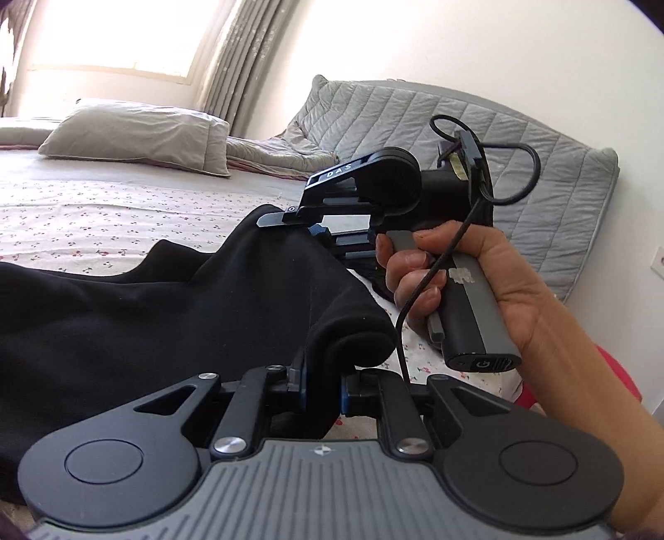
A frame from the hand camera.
What's the depth to the point at (508, 419), in inches? Leave out the unit.
Answer:
2.5
Check whether the distance from the camera to the point at (438, 257) is below 5 in.
Answer:
No
distance camera the point at (387, 199)
Answer in inches. Leave out the unit.
Answer:
7.9
Now find how far the point at (396, 263) is from the point at (233, 527). Answer in inches. Leave out the unit.
Answer:
7.1
